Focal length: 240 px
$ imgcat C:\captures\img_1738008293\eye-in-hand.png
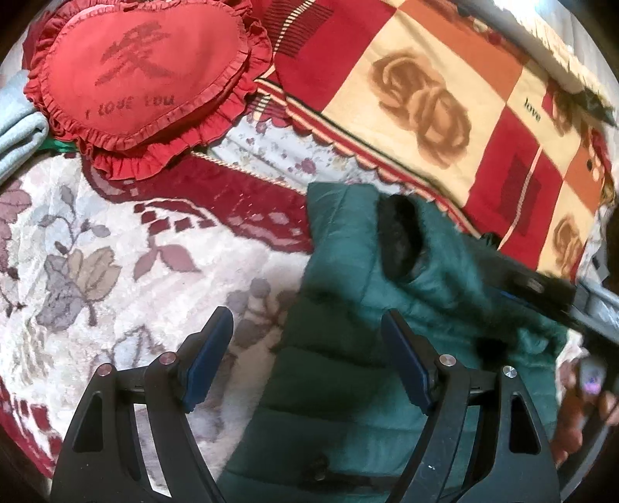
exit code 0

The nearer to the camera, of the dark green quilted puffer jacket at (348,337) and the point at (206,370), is the point at (206,370).
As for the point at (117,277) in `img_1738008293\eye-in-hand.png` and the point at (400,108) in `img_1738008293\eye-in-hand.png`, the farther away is the point at (400,108) in `img_1738008293\eye-in-hand.png`.
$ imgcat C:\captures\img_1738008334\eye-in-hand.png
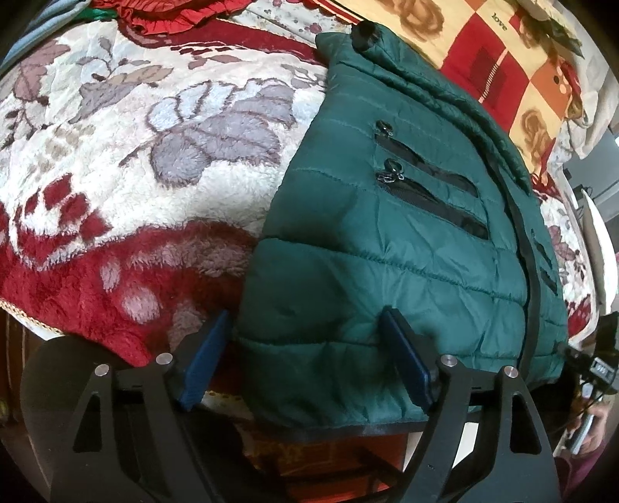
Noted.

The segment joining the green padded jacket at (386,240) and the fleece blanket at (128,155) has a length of 6.9 inches.
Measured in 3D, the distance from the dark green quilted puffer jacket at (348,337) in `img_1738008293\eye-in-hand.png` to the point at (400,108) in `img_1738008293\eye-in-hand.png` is 13.4 inches.
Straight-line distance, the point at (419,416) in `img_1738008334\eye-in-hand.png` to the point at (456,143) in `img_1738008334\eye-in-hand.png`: 9.5 inches.
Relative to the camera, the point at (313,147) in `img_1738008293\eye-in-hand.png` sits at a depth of 13.0 inches.
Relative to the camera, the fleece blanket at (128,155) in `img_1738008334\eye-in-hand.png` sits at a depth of 4.7 inches.
